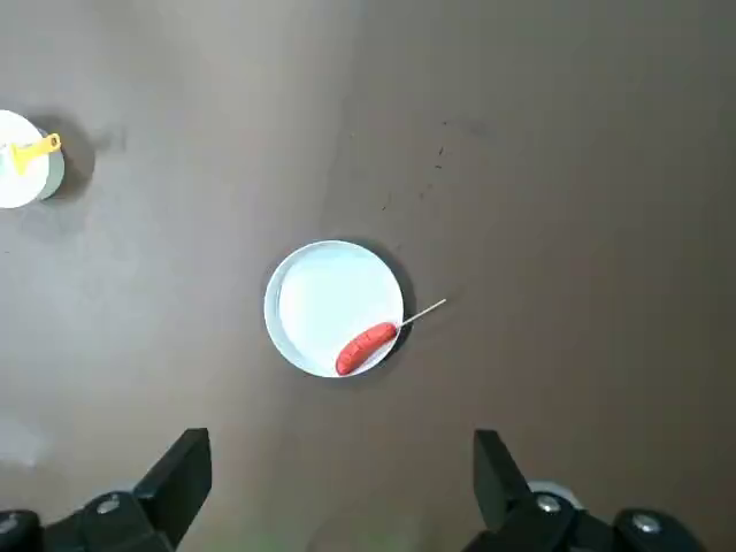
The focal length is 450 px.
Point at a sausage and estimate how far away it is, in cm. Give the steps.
Position in the image: (376, 336)
Edges: (336, 369), (391, 323)
Size in the image = √((391 - 336)² + (369 - 323)²) = 72 px
Real size ≈ 9.3 cm
Depth = focal length × real size / size in the image = 450 × 9.3 / 72 = 58.1 cm
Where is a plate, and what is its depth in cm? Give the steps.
Position in the image: (334, 288)
Edges: (263, 308), (403, 308)
Size in the image = 403 - 263 = 140 px
Real size ≈ 18.2 cm
Depth = focal length × real size / size in the image = 450 × 18.2 / 140 = 58.5 cm
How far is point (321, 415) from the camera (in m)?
0.620
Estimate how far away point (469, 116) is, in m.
0.564
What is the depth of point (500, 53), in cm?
55.3
